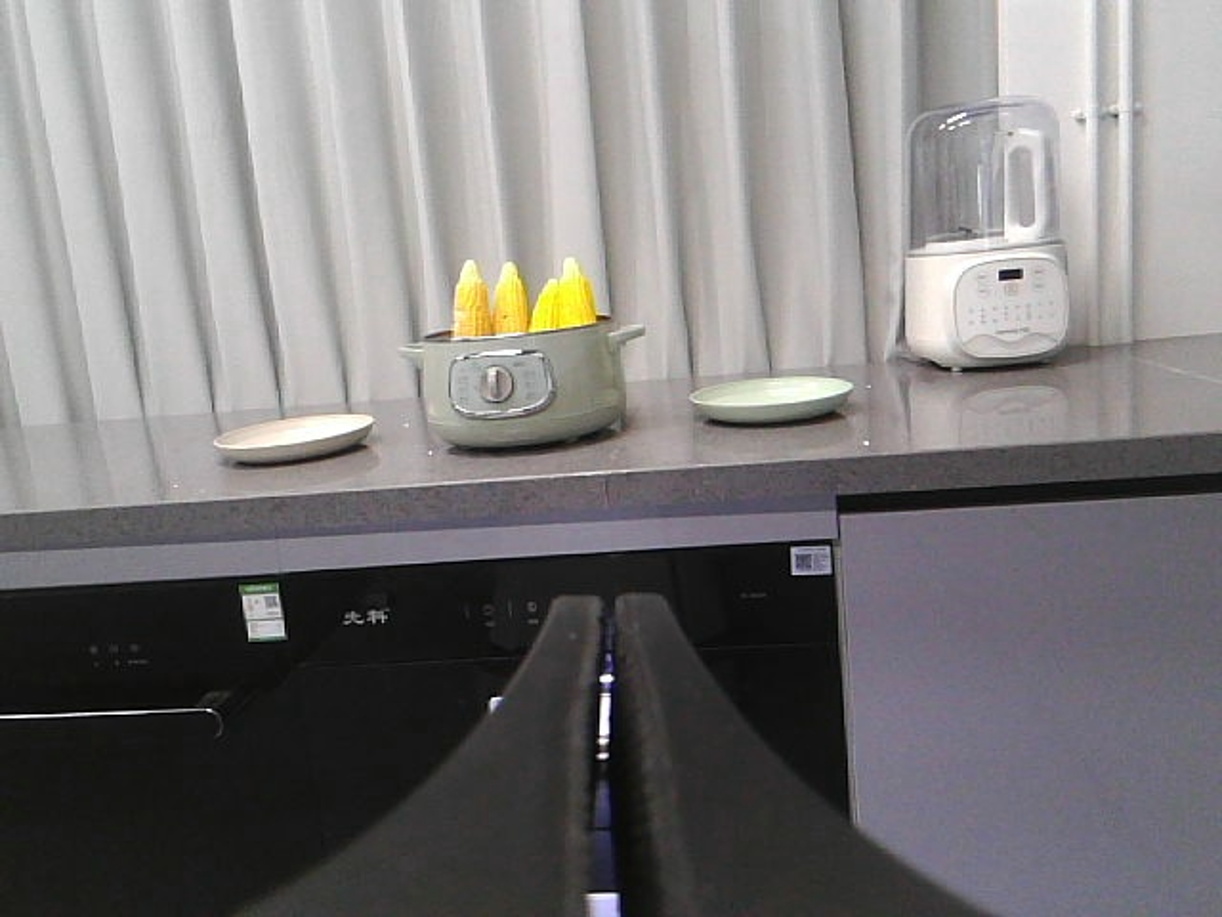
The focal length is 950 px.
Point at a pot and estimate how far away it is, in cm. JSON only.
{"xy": [518, 390], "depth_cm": 103.6}
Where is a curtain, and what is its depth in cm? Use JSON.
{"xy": [191, 190], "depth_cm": 161.8}
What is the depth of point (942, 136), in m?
1.351
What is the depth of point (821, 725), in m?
0.991
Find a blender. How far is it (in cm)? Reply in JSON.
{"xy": [984, 239], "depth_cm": 131.6}
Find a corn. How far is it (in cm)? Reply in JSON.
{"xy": [518, 300], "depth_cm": 122.0}
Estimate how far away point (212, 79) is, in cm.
154.3
